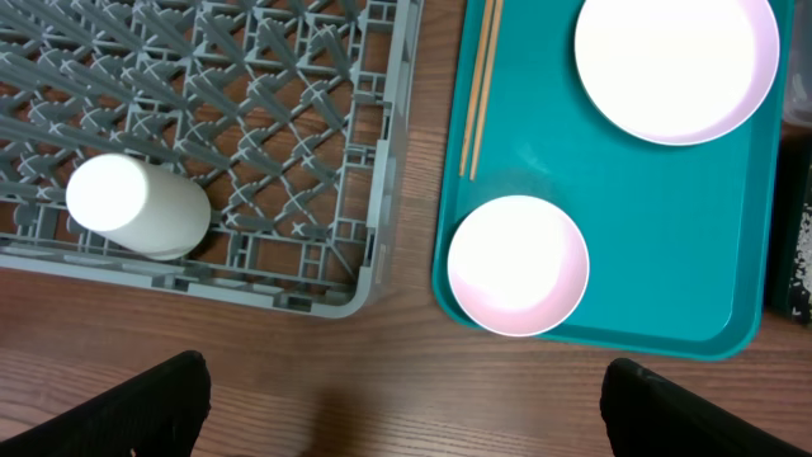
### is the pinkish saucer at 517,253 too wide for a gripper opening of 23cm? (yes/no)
No.

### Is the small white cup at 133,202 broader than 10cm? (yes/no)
No.

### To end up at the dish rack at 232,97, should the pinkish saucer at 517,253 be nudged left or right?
left

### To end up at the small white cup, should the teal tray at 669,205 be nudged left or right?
left

